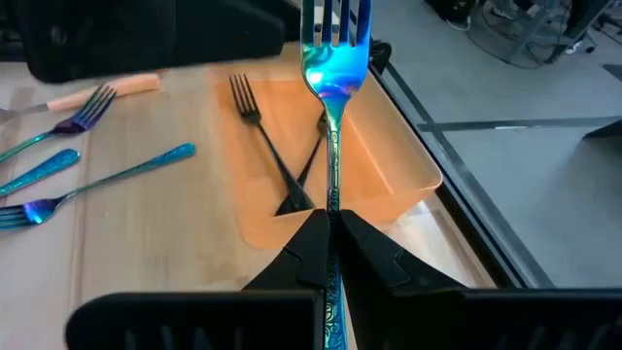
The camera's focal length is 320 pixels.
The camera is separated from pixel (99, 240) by 0.8 feet.
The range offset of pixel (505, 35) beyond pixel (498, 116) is 2.7 feet.
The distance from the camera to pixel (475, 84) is 8.2 feet.
